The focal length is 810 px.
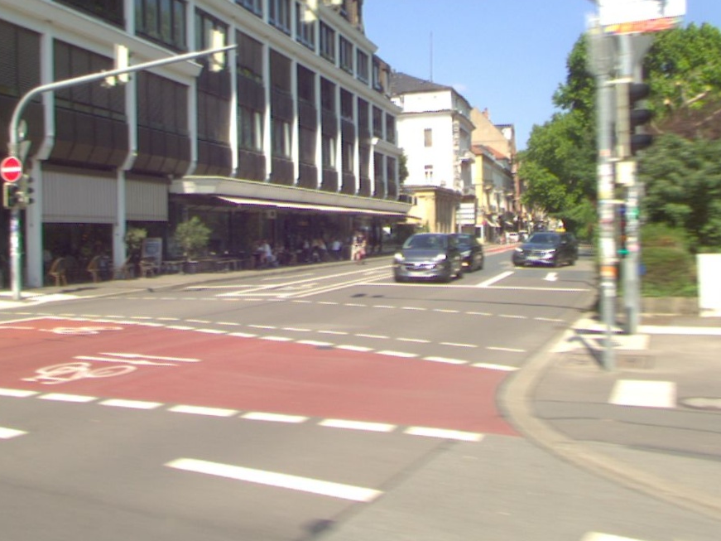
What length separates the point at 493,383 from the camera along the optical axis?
354 inches

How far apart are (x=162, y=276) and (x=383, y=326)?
1759cm

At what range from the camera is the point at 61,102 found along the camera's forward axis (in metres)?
24.0

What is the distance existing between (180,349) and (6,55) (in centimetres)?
1478

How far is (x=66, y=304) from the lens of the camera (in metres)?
19.1

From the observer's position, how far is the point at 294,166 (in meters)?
43.5

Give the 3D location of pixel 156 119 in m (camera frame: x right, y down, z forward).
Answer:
(-7.63, -5.42, 29.59)

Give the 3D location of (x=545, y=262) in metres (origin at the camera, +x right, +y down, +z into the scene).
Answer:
(7.59, -0.35, 34.65)

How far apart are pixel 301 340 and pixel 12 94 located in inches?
578

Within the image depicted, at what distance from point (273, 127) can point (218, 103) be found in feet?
22.1

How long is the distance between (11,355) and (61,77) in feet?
53.2

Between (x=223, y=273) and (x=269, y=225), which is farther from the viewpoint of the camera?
(x=269, y=225)

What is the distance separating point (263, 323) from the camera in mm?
14025

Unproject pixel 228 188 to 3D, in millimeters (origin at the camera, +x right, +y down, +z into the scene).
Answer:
(-5519, -3255, 33078)

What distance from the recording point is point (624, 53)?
41.2 ft

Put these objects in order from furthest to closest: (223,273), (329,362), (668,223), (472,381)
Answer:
(223,273), (668,223), (329,362), (472,381)

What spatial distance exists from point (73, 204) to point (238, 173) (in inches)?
466

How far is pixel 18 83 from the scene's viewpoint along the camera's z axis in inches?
869

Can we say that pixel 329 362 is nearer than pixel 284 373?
No

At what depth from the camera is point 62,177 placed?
978 inches

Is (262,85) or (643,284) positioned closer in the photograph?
(643,284)

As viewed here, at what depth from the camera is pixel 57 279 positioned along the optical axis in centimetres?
2446

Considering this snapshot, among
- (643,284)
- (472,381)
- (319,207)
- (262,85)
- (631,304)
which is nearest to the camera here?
(472,381)
